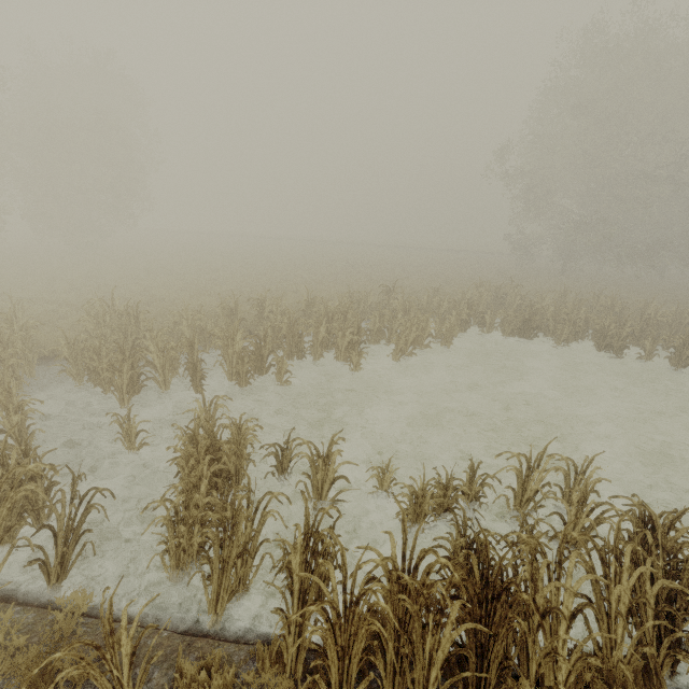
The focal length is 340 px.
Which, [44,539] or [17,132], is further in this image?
[17,132]

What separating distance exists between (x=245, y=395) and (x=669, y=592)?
9039mm

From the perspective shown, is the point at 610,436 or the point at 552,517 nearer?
the point at 552,517

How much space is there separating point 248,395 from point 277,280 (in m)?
13.3

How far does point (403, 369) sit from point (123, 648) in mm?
10526

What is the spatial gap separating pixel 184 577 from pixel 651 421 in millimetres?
12687

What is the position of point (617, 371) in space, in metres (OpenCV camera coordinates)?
(10.62, 1.07, 13.41)

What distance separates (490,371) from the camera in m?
13.1

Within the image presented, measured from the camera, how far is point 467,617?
317cm

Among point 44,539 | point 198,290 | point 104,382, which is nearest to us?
point 44,539

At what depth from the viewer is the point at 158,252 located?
32375 millimetres

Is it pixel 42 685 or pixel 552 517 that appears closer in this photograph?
pixel 42 685

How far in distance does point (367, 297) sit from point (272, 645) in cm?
1359

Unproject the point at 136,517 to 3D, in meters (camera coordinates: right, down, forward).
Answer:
(-3.64, 3.02, 6.01)

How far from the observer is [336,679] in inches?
125

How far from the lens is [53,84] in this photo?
2961cm

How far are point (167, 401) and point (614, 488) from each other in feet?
36.0

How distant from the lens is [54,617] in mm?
4148

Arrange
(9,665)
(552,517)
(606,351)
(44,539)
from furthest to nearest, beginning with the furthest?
(606,351) > (552,517) > (44,539) > (9,665)

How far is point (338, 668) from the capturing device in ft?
10.3

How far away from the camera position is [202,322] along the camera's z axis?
11.7 meters

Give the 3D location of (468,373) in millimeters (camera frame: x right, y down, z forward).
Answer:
(4630, 1062, 12828)
